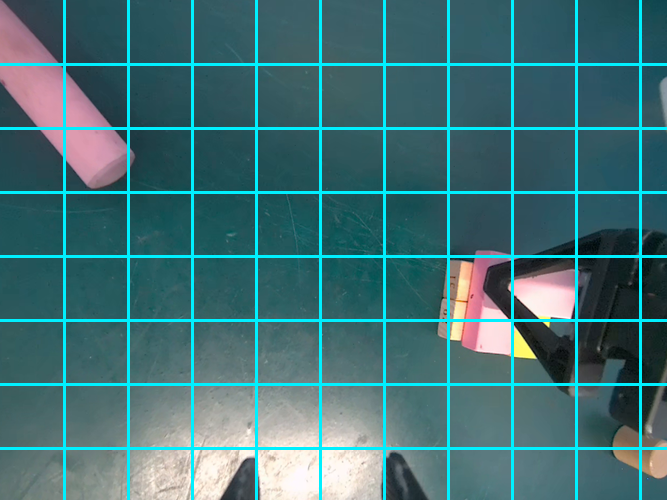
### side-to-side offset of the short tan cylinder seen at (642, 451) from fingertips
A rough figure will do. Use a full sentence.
I need to move sideways to line up with the short tan cylinder seen at (642, 451), and the move is 0.26 m right.

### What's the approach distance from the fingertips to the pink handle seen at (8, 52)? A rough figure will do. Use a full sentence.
Along the tool axis, the pink handle seen at (8, 52) sits beyond the tool tip by 0.11 m.

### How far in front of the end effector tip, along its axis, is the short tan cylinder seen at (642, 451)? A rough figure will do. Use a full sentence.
Only counting the approach direction, the short tan cylinder seen at (642, 451) is forward of the fingertip plane by 0.13 m.

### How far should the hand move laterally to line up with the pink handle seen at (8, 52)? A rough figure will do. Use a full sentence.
The off-center distance of the pink handle seen at (8, 52) from the gripper centerline is 0.13 m left.

